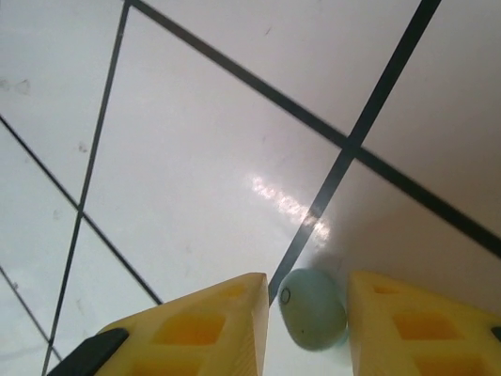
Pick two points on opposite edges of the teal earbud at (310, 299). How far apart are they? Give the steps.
Real size ≈ 2.1 cm
Endpoints: (301, 268), (325, 350)
Apparent size = sqrt((325 - 301)^2 + (350 - 268)^2) = 85 px
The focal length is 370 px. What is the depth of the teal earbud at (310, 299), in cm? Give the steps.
Distance from the camera = focal length * real size / apparent size = 370 * 2.1 / 85 = 9.1 cm
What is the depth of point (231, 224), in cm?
12.1
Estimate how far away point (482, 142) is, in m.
0.078
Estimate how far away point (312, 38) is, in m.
0.096
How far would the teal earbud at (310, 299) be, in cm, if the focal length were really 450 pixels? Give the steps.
Distance from the camera = focal length * real size / apparent size = 450 * 2.1 / 85 = 11.1 cm
